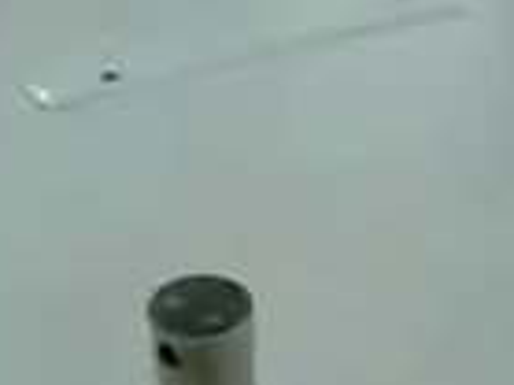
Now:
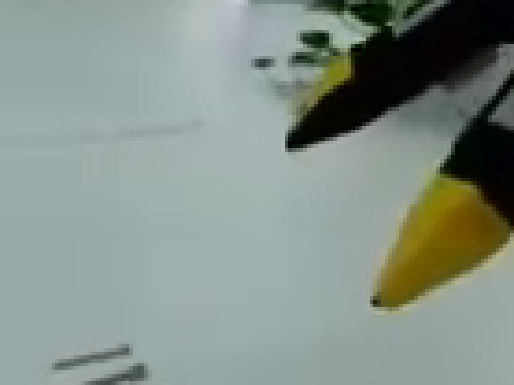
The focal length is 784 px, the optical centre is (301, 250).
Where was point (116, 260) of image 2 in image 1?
[501, 228]
